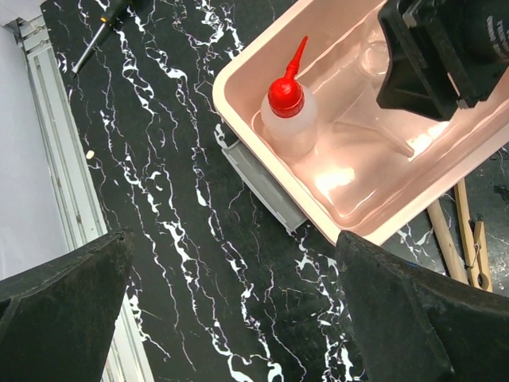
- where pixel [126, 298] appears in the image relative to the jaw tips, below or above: below
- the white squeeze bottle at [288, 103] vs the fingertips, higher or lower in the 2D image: higher
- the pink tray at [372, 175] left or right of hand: right
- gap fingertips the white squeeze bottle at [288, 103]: 20.5 cm
